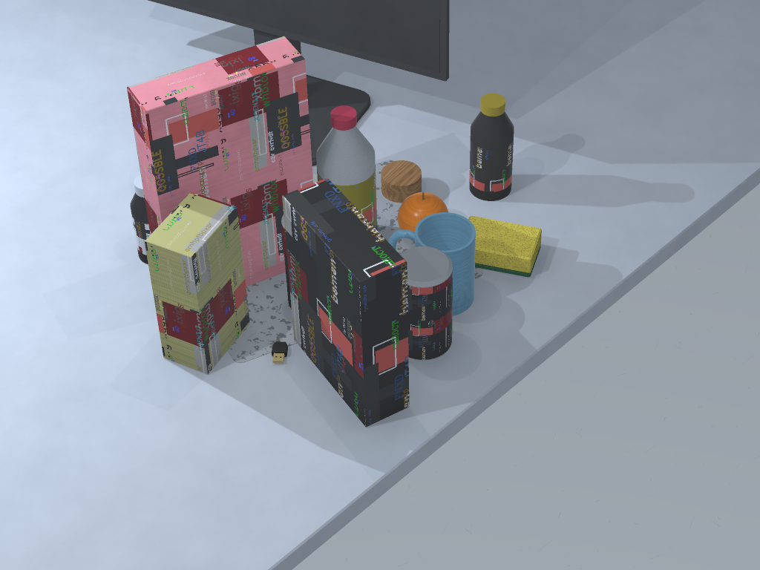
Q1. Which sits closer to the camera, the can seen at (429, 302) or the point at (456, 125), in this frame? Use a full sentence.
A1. When the can seen at (429, 302) and the point at (456, 125) are compared by distance to the camera, the closer is the can seen at (429, 302).

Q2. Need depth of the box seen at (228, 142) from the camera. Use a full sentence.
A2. In camera coordinates, the box seen at (228, 142) has a depth of 1.78 metres.

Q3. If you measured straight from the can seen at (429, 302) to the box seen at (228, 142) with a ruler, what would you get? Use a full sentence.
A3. The actual distance between the can seen at (429, 302) and the box seen at (228, 142) is close to 0.28 metres.

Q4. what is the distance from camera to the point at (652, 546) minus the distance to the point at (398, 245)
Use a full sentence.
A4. The point at (652, 546) sits deeper in the scene than the point at (398, 245), by 0.44 metres.

